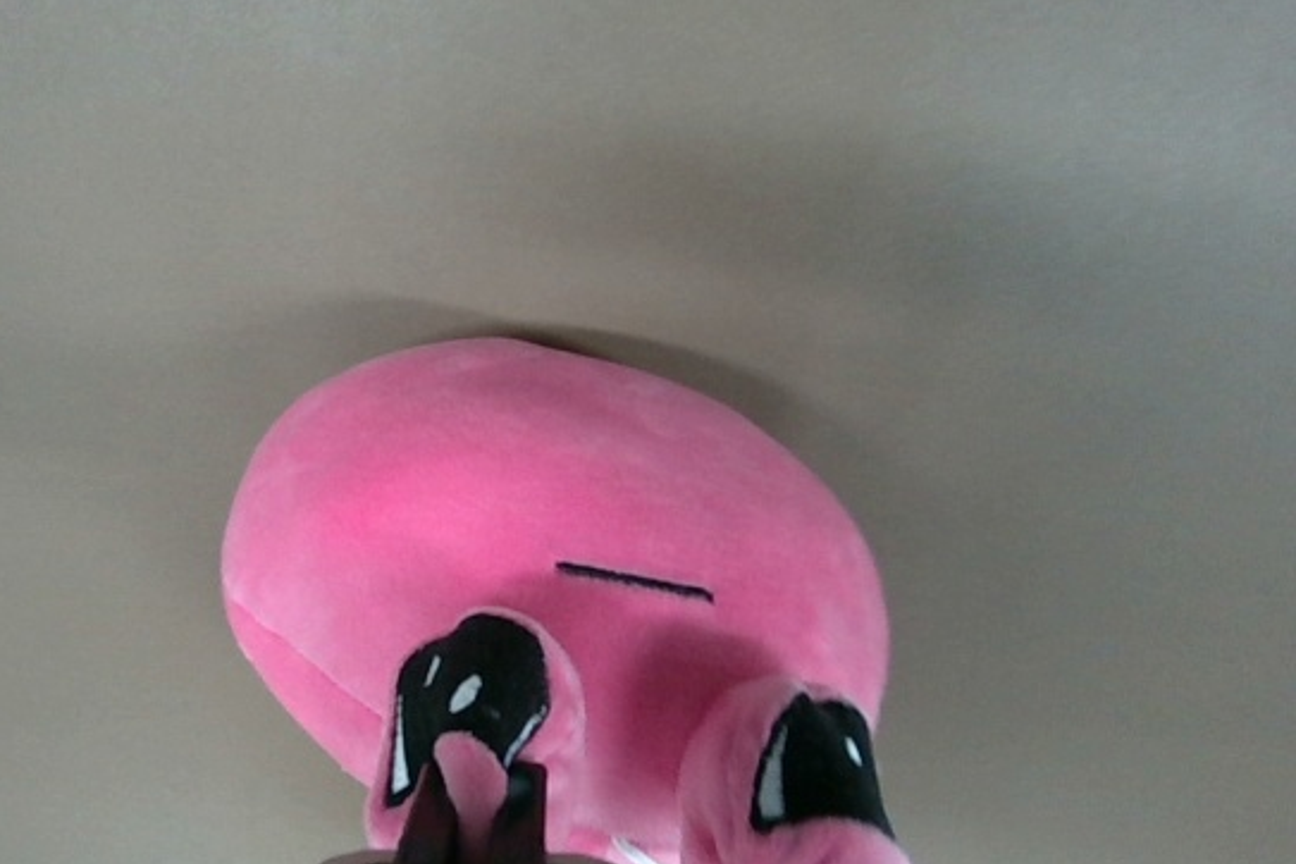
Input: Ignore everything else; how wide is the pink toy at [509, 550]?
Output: 0.156m
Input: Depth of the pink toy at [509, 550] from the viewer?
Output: 0.194m
